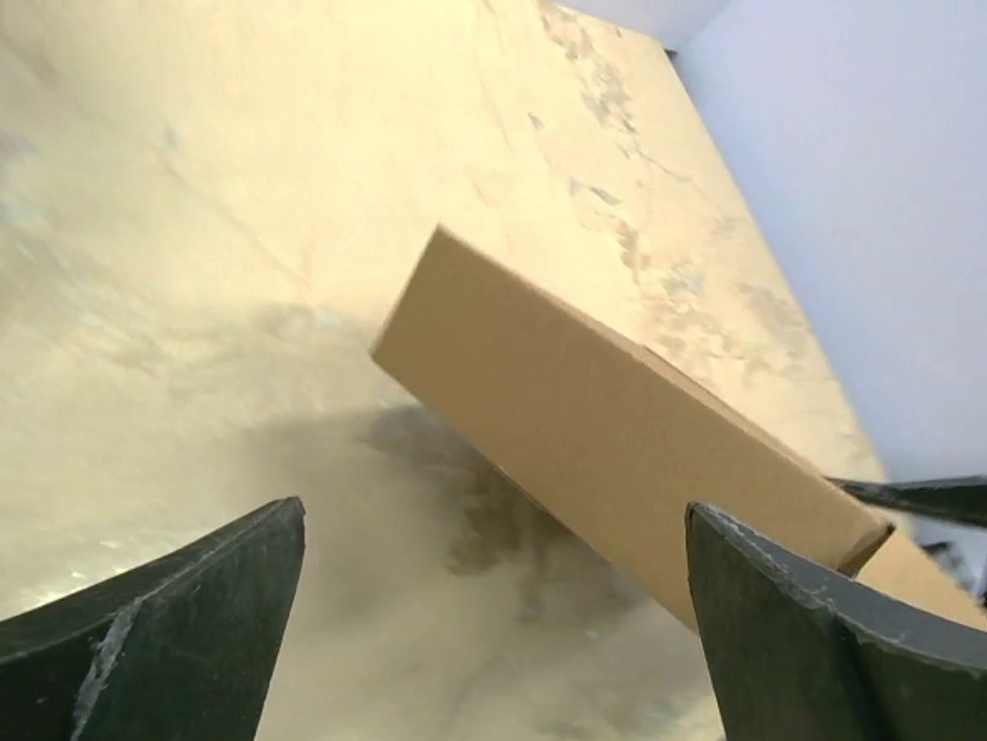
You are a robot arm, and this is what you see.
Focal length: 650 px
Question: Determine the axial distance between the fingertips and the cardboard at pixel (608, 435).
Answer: 6.5 cm

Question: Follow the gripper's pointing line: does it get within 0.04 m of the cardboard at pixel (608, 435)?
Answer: No

